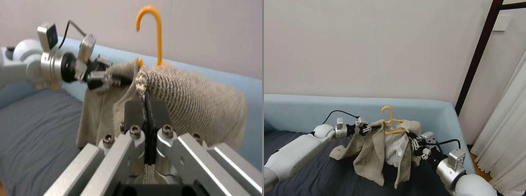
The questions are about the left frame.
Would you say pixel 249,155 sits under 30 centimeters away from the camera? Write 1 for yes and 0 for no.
0
